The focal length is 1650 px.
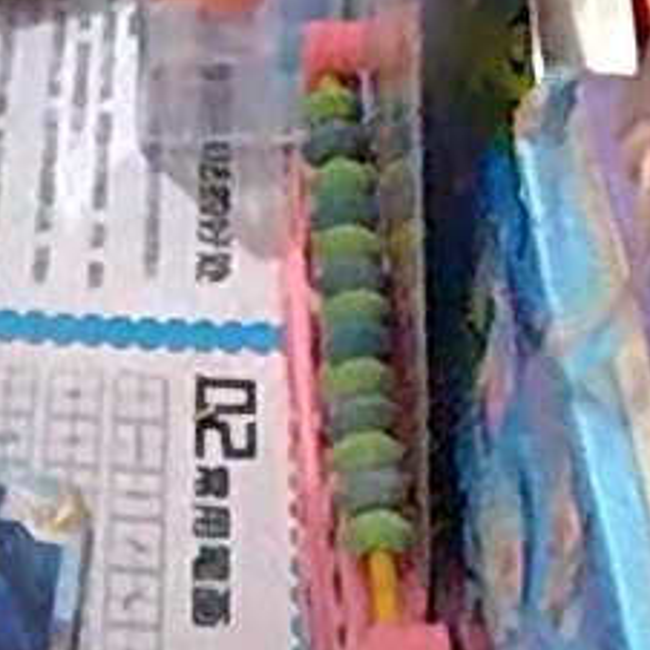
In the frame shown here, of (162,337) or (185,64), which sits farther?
(185,64)

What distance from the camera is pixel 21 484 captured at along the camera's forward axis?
0.462m

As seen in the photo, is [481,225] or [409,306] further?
[409,306]

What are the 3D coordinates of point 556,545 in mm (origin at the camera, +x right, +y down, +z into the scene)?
(35, 33, 255)

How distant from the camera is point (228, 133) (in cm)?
53.6

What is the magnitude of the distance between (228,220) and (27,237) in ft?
0.210

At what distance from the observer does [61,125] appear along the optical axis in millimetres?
539

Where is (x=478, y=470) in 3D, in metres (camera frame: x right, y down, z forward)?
(0.028, 0.027, 0.305)

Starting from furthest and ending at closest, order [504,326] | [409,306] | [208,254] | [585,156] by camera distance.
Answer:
[208,254], [409,306], [504,326], [585,156]

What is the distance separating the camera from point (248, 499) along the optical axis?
1.552 feet

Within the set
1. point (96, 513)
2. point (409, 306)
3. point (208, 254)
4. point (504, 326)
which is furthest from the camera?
point (208, 254)

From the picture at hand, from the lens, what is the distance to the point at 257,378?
0.493 meters

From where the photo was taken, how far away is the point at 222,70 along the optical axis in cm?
54.6

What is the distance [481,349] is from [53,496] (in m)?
0.192

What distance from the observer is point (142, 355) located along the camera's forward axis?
49.4 cm

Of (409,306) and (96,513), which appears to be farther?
(96,513)

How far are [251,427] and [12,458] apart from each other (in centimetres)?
7.0

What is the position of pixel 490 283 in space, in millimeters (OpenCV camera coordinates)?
(30, -8, 306)

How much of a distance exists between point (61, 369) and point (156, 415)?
32mm

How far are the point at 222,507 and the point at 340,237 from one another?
0.378 feet

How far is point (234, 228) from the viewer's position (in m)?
0.522

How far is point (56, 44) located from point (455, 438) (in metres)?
0.284

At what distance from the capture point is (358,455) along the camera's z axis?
35.9 centimetres
